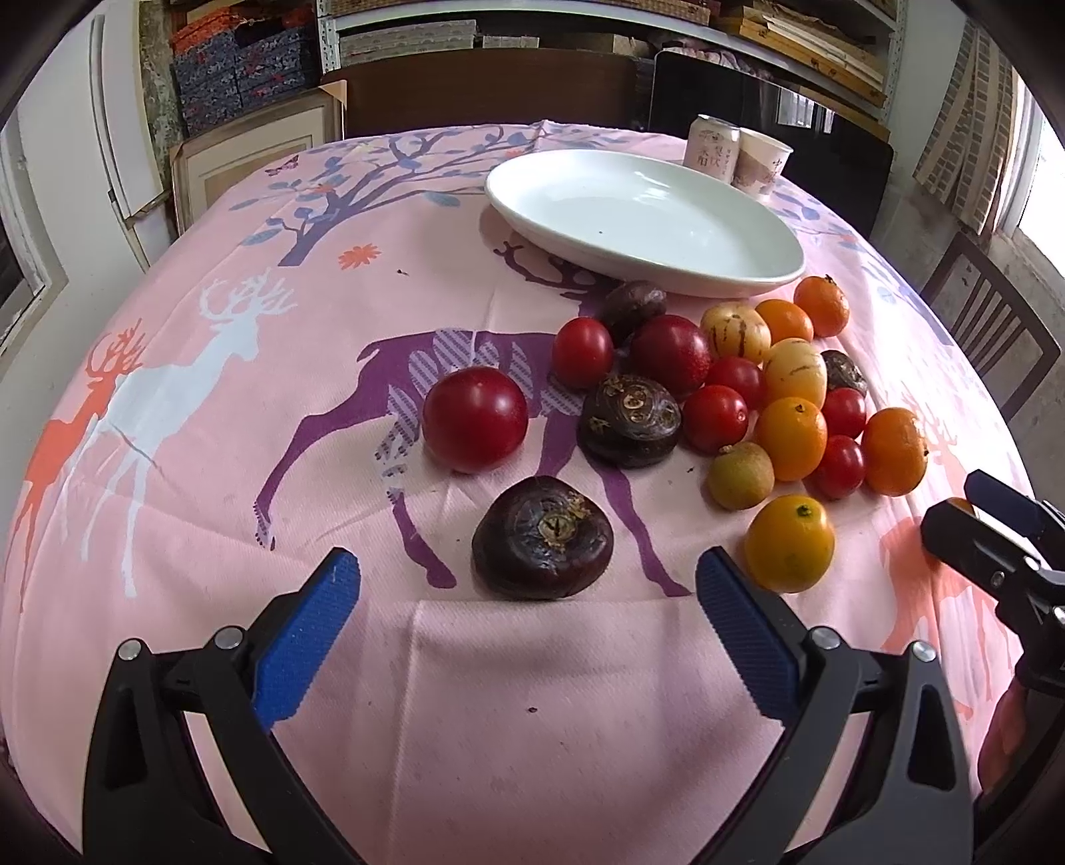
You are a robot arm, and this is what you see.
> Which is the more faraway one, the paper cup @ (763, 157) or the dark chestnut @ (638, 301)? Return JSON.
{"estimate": "paper cup"}
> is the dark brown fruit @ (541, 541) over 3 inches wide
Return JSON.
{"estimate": false}
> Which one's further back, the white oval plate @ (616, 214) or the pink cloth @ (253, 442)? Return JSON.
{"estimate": "white oval plate"}
